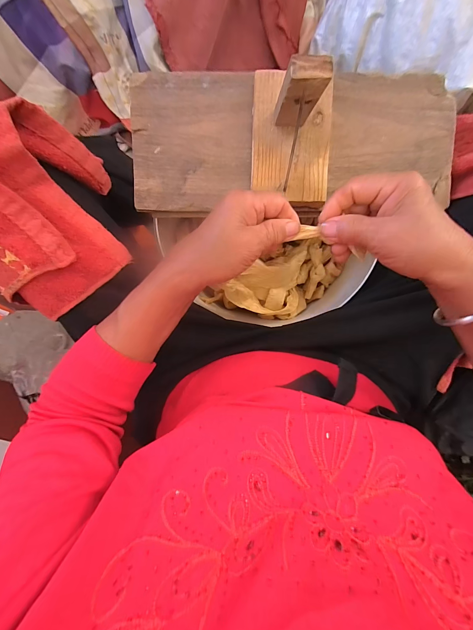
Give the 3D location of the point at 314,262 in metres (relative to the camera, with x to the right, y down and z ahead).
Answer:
(0.120, -0.081, 0.445)

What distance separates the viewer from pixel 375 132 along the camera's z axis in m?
0.347

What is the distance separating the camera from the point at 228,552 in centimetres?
16.9

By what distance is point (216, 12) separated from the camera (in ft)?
1.631

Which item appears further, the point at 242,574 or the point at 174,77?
the point at 174,77

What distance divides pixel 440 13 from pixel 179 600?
69.8 cm

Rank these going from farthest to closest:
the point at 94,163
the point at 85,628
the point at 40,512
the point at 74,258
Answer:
the point at 94,163 > the point at 74,258 > the point at 40,512 > the point at 85,628

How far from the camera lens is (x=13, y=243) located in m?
0.256

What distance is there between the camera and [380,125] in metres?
0.347

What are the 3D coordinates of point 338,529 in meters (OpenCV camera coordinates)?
(0.064, 0.134, 0.180)

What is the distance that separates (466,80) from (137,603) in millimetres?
626

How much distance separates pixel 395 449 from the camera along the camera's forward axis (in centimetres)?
22.9

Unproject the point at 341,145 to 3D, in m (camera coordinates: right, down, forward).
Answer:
(0.128, -0.206, 0.351)

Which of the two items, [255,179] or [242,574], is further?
[255,179]

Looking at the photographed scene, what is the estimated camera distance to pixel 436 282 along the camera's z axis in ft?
0.774

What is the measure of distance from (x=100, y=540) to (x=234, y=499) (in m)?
0.082

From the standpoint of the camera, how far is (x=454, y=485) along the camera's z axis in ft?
0.706

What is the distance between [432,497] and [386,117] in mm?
394

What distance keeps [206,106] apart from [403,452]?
413mm

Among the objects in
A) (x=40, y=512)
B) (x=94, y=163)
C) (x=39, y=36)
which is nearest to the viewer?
(x=40, y=512)

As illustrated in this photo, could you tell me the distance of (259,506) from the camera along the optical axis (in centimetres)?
19.6

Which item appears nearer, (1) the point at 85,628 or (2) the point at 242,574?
(1) the point at 85,628

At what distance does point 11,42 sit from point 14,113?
394mm
